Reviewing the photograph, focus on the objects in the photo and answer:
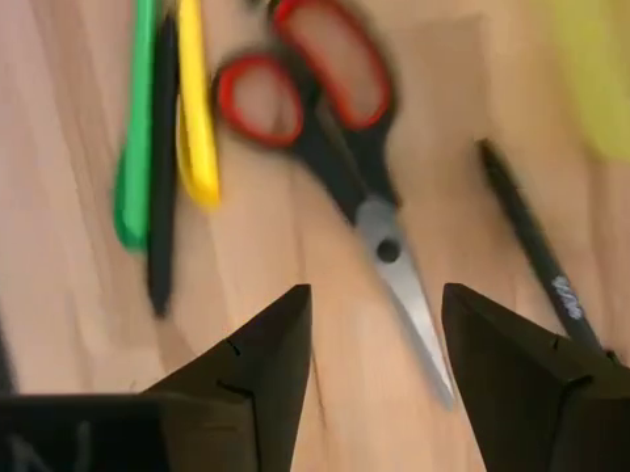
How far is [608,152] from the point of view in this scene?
15.7 centimetres

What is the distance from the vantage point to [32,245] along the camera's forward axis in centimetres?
24.3

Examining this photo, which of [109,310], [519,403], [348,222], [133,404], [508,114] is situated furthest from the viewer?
[109,310]

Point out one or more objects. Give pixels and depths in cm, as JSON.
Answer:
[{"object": "black pen", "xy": [538, 249], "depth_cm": 16.5}]

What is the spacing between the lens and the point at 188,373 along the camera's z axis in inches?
2.53

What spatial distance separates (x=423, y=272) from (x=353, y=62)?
0.10 meters

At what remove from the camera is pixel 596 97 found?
0.15m

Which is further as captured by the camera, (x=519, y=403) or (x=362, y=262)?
(x=362, y=262)

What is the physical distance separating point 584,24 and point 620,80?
2.5cm

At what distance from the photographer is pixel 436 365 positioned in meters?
0.19

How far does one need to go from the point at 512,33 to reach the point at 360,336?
0.468 ft

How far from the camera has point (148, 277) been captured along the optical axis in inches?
8.65

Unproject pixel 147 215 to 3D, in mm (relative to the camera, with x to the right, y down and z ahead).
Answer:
(-80, -10, 212)

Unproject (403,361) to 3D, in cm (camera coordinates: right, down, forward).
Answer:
(4.1, 5.8, 19.4)

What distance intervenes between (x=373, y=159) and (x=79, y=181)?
15.2 centimetres

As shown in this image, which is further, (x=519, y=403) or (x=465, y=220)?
(x=465, y=220)

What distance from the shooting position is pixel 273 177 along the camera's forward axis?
19.7 centimetres

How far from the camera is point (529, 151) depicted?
0.17 m
